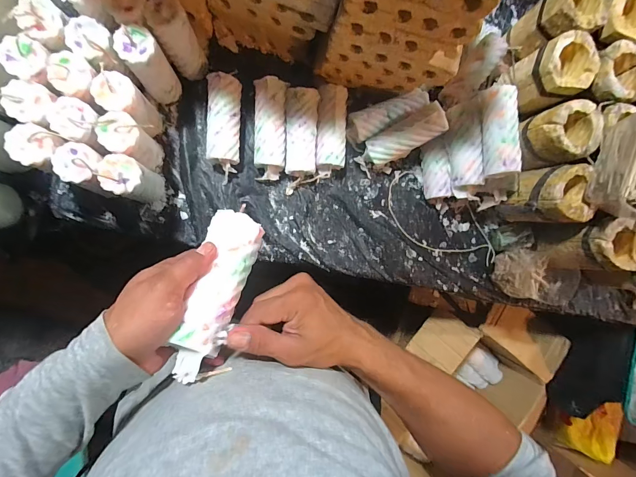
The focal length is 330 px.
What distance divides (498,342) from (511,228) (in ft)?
1.13

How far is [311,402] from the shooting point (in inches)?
10.83

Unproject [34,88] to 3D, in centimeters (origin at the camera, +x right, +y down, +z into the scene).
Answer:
(-35.8, -19.0, 42.2)

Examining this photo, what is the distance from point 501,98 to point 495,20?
263mm

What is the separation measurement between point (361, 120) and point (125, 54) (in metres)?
0.36

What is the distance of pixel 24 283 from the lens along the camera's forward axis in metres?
1.17

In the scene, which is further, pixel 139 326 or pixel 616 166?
pixel 616 166

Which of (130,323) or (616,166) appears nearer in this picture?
(130,323)

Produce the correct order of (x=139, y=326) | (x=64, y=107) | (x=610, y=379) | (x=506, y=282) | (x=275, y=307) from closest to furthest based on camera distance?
(x=139, y=326)
(x=275, y=307)
(x=64, y=107)
(x=506, y=282)
(x=610, y=379)

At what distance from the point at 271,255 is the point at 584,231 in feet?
1.73

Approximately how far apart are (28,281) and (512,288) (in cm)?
147.9

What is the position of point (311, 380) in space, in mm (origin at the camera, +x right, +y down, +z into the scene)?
(-6, 127, 299)

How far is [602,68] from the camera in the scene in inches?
20.97

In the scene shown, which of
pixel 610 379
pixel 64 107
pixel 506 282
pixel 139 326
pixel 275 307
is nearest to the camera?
pixel 139 326

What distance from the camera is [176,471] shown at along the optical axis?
0.22m

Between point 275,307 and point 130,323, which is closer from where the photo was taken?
point 130,323

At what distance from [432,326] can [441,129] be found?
49.0 cm

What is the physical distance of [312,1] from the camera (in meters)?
0.42

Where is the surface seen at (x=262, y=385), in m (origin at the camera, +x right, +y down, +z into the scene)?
(-0.047, 0.124, 0.282)

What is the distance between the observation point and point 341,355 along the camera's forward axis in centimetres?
32.2

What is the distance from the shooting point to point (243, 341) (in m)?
0.29

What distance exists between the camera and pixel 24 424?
0.786ft

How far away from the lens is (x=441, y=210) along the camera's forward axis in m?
0.64
